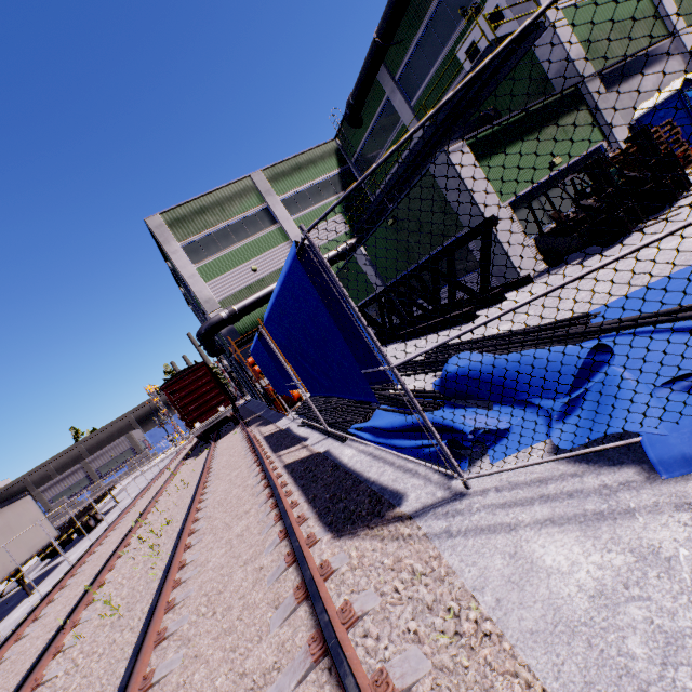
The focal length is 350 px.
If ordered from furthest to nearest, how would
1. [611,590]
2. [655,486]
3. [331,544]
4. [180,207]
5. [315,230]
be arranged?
[315,230]
[180,207]
[331,544]
[655,486]
[611,590]

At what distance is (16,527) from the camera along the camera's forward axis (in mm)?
15836

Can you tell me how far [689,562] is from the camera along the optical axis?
1.97 metres

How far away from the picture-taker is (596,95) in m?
13.9

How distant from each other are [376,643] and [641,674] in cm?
160

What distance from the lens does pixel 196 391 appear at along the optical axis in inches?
899

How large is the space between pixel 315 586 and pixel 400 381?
6.68ft

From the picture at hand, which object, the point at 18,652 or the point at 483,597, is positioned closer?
the point at 483,597

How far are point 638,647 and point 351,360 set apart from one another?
114 inches

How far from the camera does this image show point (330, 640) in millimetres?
2502

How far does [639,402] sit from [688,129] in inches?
660

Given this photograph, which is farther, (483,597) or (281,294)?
(281,294)

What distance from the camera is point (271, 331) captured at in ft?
22.9

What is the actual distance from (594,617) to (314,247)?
3.40 metres

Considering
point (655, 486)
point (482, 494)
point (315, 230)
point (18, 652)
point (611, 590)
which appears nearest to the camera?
point (611, 590)

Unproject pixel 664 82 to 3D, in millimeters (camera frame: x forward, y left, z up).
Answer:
(15875, -14610, 12080)

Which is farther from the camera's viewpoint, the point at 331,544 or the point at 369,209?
the point at 369,209

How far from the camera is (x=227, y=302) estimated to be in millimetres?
24203

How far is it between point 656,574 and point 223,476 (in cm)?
1106

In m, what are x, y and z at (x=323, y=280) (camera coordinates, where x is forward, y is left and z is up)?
(3.98, 0.26, 0.75)

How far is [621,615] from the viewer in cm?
194

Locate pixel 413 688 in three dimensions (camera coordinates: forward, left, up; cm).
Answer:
(213, -42, -211)

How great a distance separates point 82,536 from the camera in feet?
74.0
